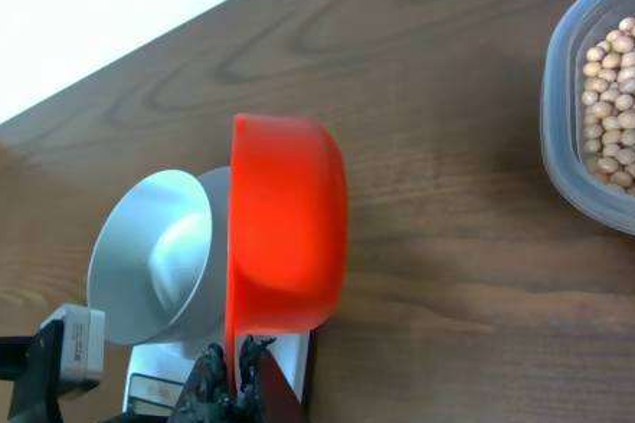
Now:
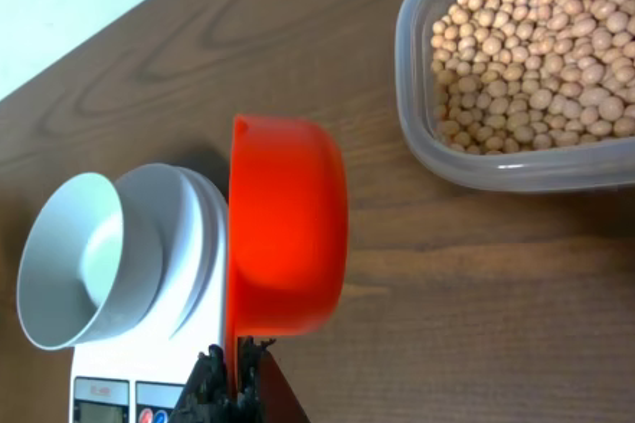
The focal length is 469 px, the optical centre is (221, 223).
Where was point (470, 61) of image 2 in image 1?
[632, 93]
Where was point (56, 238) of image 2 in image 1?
[129, 231]
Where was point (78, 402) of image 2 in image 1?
[133, 399]
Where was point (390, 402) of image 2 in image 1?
out of view
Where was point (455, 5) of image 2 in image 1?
[616, 30]
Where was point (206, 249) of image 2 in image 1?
hidden
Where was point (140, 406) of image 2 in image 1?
hidden
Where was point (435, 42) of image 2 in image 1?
[589, 70]
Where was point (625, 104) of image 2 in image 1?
out of view
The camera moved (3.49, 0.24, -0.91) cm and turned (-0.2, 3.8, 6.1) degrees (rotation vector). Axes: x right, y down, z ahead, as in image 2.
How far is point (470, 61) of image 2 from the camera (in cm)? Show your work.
Match in image 1: (632, 93)
Lens distortion: small
Without the rotation = (632, 93) rotated by (0.2, -3.8, -6.1) degrees = (565, 59)
Shift in x = 565 - 470 = 95 px
Pixels from centre = 565 - 221 = 344 px
Depth = (focal length * move right - pixels from centre * move ahead) / shift = (469 * 3.49 - 344 * (-0.91)) / 95 = (1636.81 - (-313.04)) / 95 = 1949.85 / 95 = 20.5 cm
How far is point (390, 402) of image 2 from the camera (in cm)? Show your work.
Match in image 1: out of view, so can't triangulate
Estimated depth: about 23.2 cm
